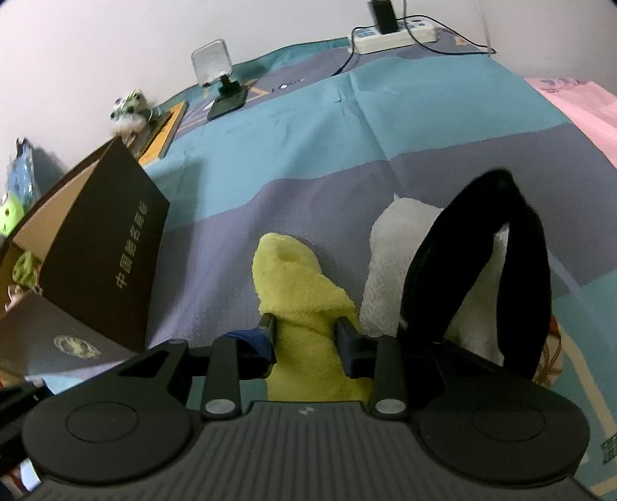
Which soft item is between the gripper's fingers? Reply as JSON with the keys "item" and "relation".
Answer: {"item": "yellow soft item", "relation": "between the gripper's fingers"}
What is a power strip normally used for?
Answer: It is used to supply electricity to several devices from one wall socket.
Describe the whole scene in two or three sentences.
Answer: A black gripper reaches over a surface covered with blue and grey bands, with a soft yellow item between its fingers. A pale fuzzy item and a black fabric loop are to the right, and a dark open box with colourful things in it is on the left. A white power strip with black cables lies at the back.
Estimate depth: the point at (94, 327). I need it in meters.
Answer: 0.159
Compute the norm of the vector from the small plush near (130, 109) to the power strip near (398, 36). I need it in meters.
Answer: 0.565
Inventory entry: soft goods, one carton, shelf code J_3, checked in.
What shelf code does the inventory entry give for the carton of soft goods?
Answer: The shelf code given is J_3.
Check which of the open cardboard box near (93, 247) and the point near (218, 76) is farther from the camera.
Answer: point near (218, 76)
